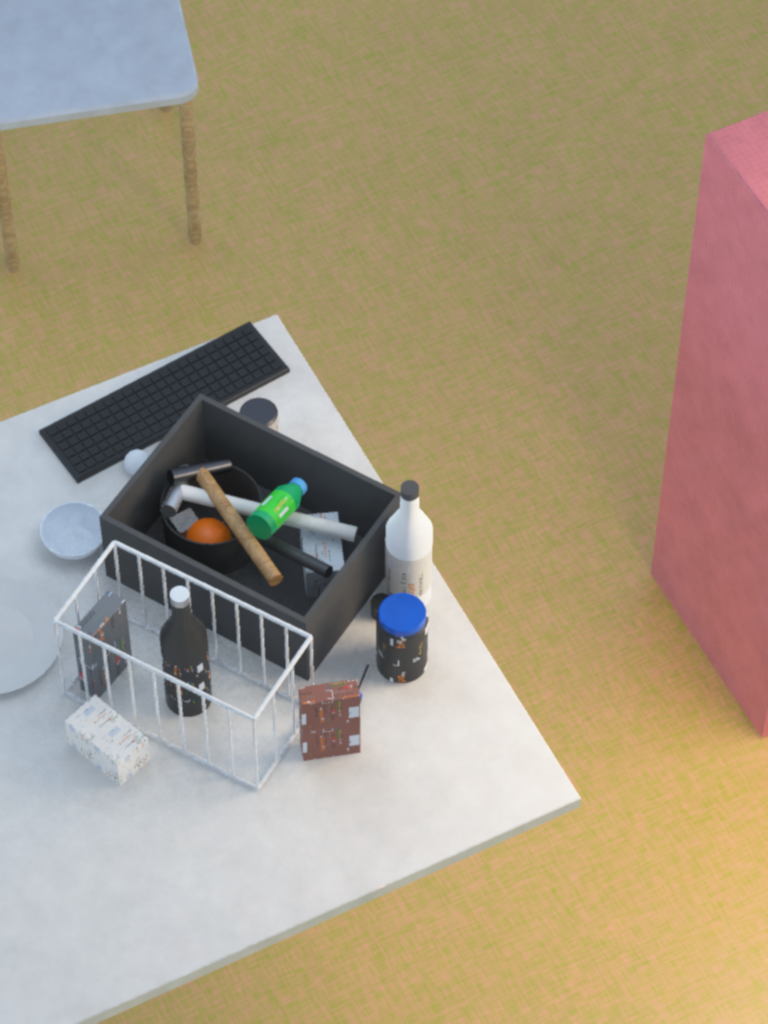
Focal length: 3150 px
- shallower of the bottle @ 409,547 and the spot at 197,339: The bottle @ 409,547.
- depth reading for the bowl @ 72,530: 5.34 m.
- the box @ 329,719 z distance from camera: 4.99 m.
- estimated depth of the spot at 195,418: 5.31 m.
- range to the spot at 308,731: 5.01 m.
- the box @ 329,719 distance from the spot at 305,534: 0.39 m.
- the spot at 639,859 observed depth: 5.71 m.
